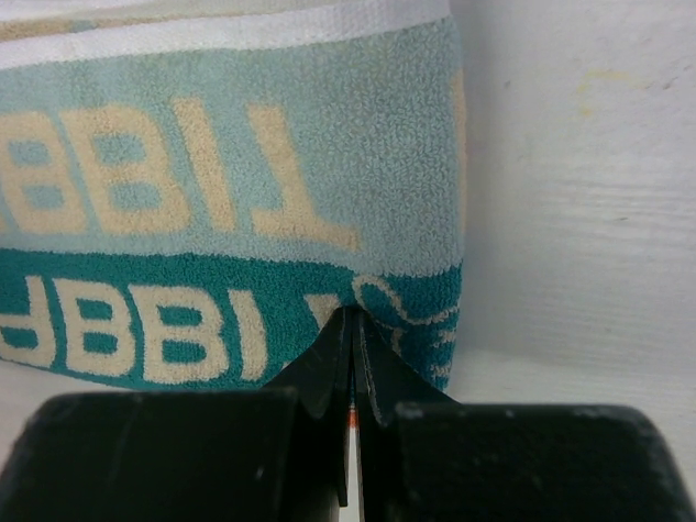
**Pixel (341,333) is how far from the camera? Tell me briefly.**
Maybe 0.116 metres.

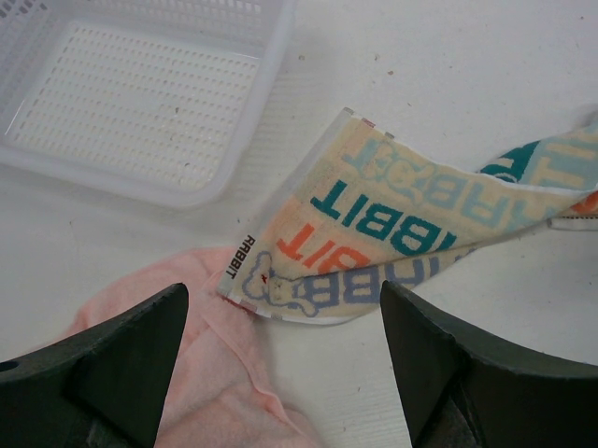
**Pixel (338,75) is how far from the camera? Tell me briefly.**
Maybe 0.432 metres.

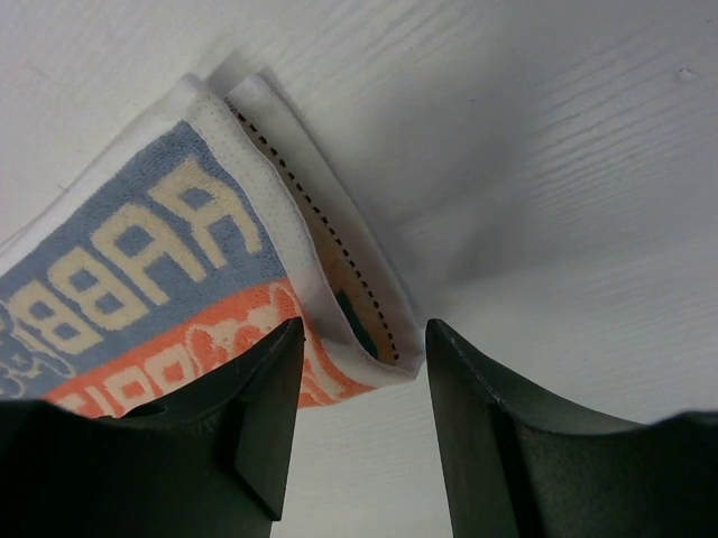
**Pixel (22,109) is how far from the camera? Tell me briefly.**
Maybe 0.160 metres.

